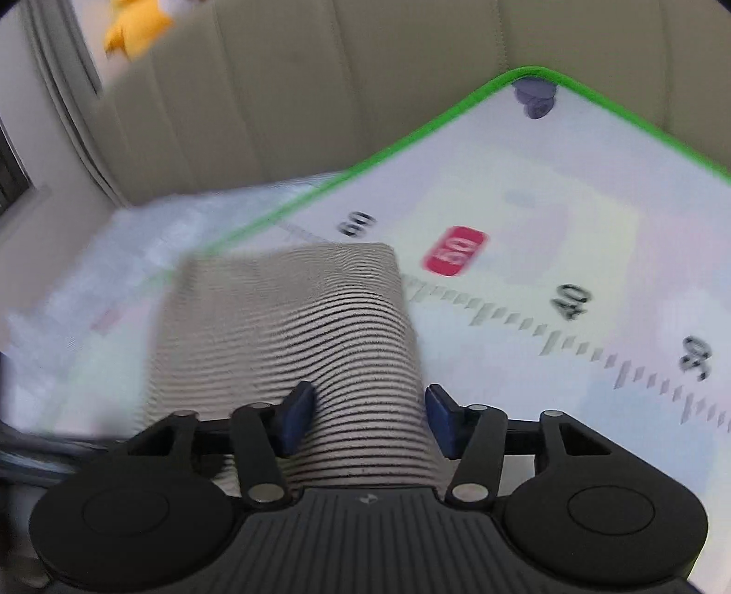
- Can you tell if point <393, 147> is closer to the camera than point <186, 67>? Return a boolean.
= true
- From the camera's viewpoint, is point <430, 569> closer in than point <211, 87>? Return a boolean.
= true
- how much further back is point <280, 127> compared to point <343, 417>
[inches] Leave out the unit.
= 13.3
- Let me know the depth of point <118, 235>. [inches] Leave out the unit.
= 23.7
- how far is point <280, 127> from point <186, 67> in real life
[inches] Leave out the unit.
= 8.9
